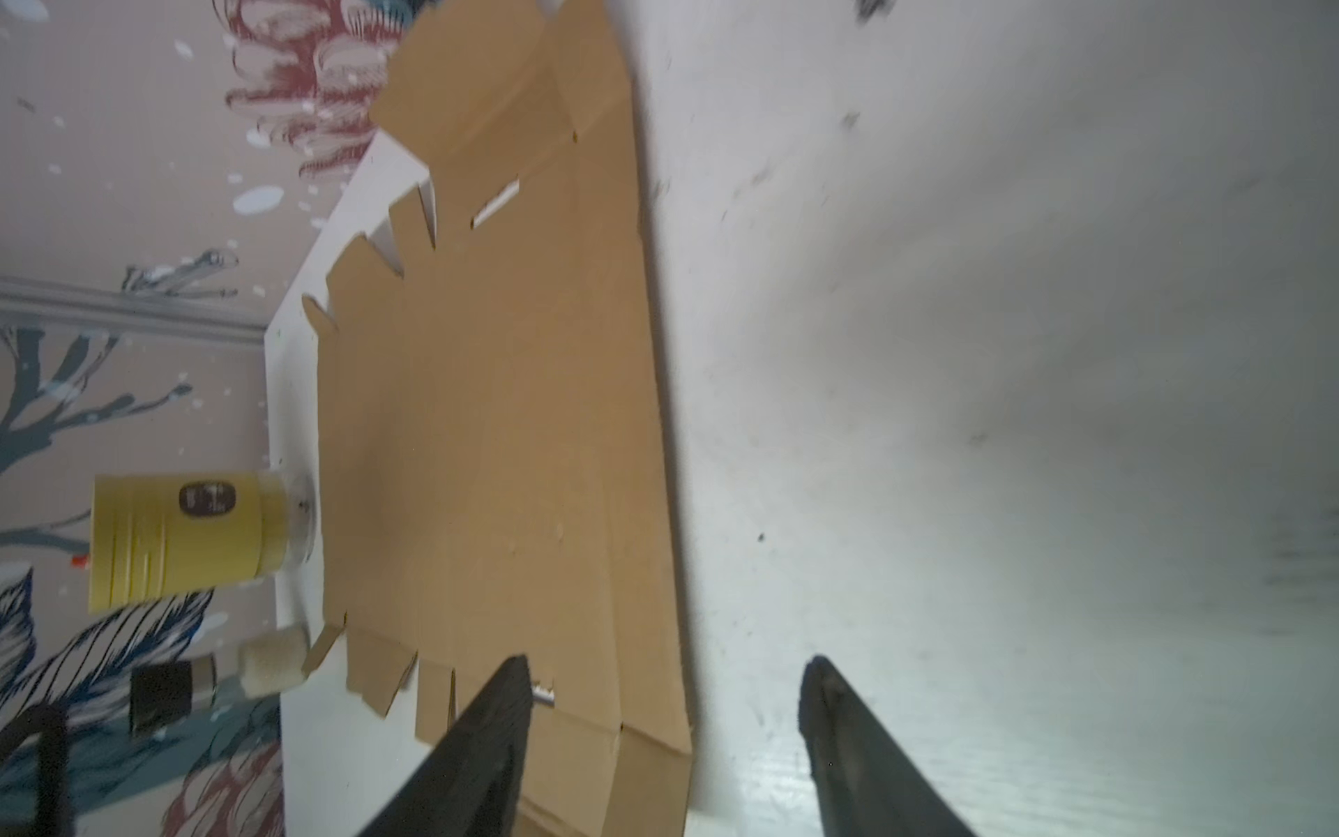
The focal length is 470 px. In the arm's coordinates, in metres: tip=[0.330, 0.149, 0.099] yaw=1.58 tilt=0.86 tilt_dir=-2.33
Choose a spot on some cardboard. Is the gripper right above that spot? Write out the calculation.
Cardboard: at (495, 498)
Where the gripper would land: (827, 586)
Gap right in the picture ≈ -0.207 m
Gap up in the picture ≈ 0.019 m
Picture right, in the arm's axes = (cos(yaw), sin(yaw)) = (cos(1.58), sin(1.58)) = (-0.009, 1.000)
Picture up, in the arm's axes = (-sin(yaw), cos(yaw)) = (-1.000, -0.009)
Move = gap right × picture right + gap up × picture up = -0.207 × (-0.009, 1.000) + 0.019 × (-1.000, -0.009) = (-0.017, -0.207) m
New position = tip + move = (0.330, 0.149) + (-0.017, -0.207) = (0.313, -0.058) m
Length of the move = √((-0.017)² + (-0.207)²) = 0.208 m
Lined up (within 0.02 m)? 0.208 ≥ 0.02, so no
